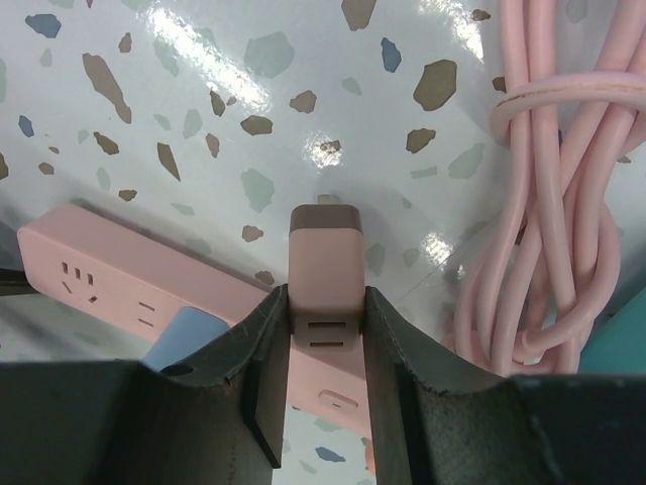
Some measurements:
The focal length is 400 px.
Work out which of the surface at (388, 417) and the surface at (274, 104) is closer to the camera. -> The surface at (388, 417).
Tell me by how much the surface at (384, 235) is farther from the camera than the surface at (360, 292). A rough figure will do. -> Around 50 mm.
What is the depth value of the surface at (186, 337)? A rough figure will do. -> Around 163 mm.
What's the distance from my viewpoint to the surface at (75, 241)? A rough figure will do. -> Around 178 mm.
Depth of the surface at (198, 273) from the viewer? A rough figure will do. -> Around 187 mm.
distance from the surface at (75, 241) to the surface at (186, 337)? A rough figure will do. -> Around 70 mm.
